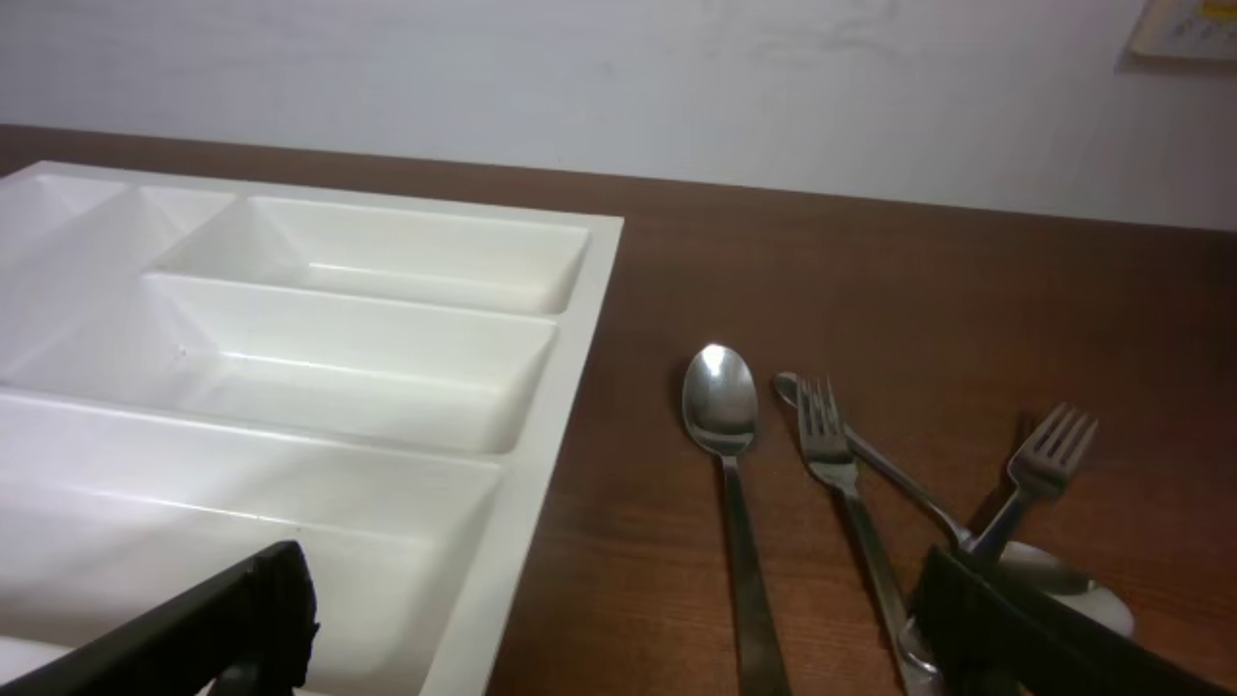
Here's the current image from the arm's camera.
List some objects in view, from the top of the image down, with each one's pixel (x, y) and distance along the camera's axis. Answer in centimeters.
1. white cutlery tray: [198, 376], 35.6 cm
2. silver metal spoon: [719, 397], 33.0 cm
3. silver metal fork: [828, 457], 32.5 cm
4. silver metal fork: [1042, 466], 32.0 cm
5. silver metal spoon: [1036, 567], 26.1 cm

